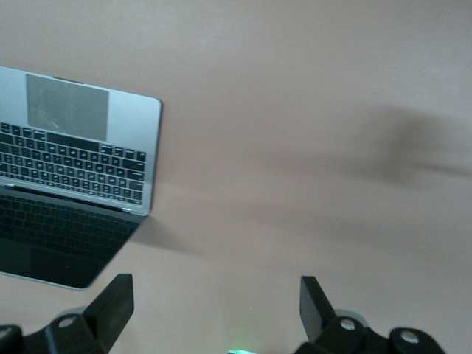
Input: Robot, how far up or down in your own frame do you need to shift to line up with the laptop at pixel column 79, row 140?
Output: 8.6 cm up
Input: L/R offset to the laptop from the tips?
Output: 25.7 cm left
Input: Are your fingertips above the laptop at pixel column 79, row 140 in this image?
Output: no
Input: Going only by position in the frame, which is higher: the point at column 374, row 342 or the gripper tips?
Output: the gripper tips
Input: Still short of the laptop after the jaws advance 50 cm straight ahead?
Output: no
